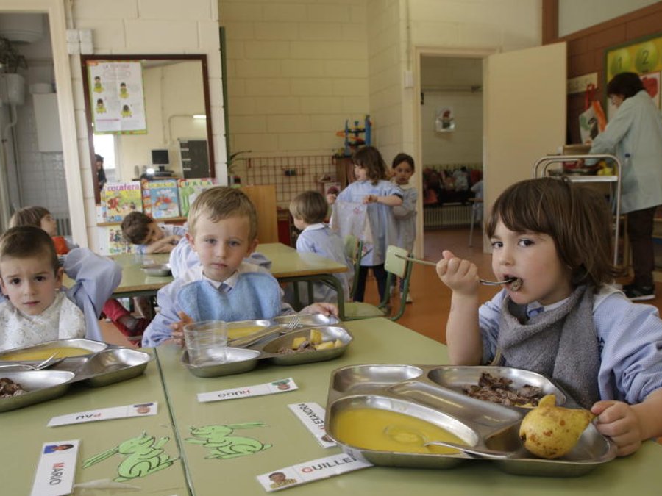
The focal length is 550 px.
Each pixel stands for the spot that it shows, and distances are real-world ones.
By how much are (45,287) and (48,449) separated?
81 cm

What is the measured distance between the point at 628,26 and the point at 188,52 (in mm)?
4067

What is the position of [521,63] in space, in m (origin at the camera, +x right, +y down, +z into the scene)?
(2.06, -2.00, 5.98)

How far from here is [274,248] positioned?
10.9ft

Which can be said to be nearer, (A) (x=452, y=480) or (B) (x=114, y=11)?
(A) (x=452, y=480)

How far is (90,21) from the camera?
157 inches

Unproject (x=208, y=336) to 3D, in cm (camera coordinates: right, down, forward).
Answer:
(-26, 19, 117)

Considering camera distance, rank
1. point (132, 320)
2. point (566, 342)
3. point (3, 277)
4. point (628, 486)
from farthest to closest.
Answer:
point (132, 320)
point (3, 277)
point (566, 342)
point (628, 486)

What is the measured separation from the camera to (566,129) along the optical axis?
5.96 meters

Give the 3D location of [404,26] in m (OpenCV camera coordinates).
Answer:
(0.79, -2.41, 5.98)

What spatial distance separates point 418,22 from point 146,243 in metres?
4.15

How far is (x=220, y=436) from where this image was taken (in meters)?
0.85

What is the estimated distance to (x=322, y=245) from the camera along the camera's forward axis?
3.16 m

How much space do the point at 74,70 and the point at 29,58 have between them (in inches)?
166

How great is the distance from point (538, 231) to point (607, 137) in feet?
12.3

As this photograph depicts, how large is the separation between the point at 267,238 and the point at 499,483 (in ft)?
12.9

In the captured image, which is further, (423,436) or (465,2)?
(465,2)

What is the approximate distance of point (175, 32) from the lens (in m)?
4.16

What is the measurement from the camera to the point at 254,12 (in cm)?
655

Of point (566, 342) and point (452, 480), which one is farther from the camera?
point (566, 342)

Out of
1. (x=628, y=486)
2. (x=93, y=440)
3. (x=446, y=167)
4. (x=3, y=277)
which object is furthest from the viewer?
(x=446, y=167)

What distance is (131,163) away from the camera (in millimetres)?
4257

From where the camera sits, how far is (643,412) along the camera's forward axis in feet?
2.64
